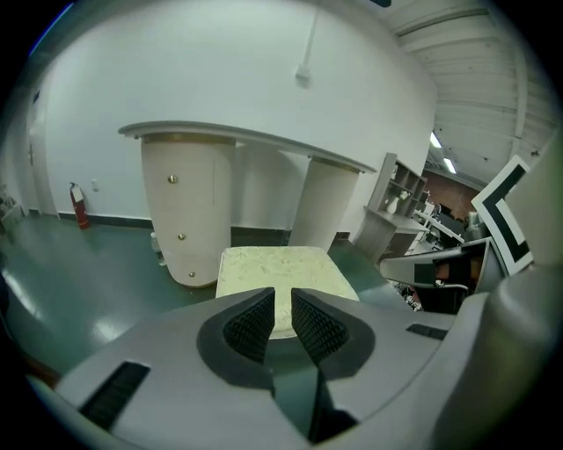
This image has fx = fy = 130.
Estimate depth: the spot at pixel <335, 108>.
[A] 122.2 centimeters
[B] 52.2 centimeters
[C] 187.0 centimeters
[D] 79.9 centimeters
D
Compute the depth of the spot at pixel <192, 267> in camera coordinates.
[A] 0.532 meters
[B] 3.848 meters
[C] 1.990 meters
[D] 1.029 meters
A
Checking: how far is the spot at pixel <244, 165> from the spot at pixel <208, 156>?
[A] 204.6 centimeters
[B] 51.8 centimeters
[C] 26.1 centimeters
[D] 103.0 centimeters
B
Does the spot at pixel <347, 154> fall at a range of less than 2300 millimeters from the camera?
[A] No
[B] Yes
B
